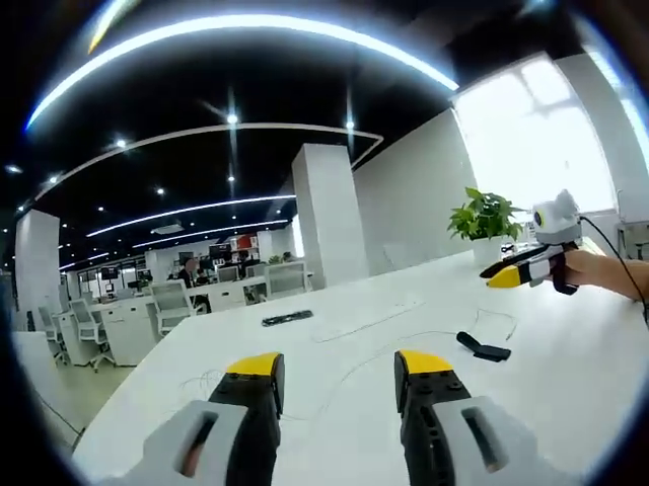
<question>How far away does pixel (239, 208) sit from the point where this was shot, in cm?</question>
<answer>481.1cm</answer>
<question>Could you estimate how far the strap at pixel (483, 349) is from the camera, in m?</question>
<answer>0.228m</answer>
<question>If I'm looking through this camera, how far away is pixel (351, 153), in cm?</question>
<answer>342.8cm</answer>
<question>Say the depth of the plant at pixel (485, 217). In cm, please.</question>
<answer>72.2cm</answer>
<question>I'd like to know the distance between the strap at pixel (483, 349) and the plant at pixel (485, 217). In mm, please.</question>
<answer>709mm</answer>
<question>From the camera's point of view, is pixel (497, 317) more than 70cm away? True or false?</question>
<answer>false</answer>
